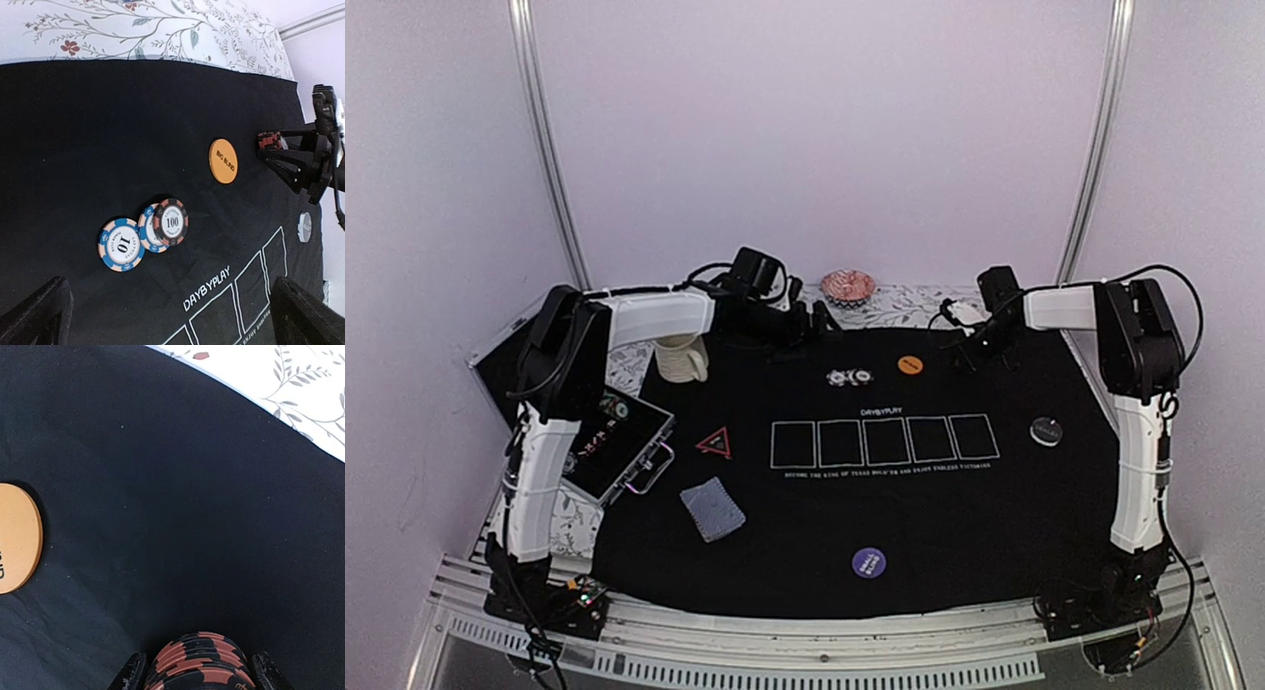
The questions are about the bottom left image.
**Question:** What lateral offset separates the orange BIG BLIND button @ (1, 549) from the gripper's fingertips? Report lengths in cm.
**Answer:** 8.4 to the left

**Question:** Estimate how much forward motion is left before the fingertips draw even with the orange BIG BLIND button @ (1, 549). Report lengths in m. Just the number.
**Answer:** 0.017

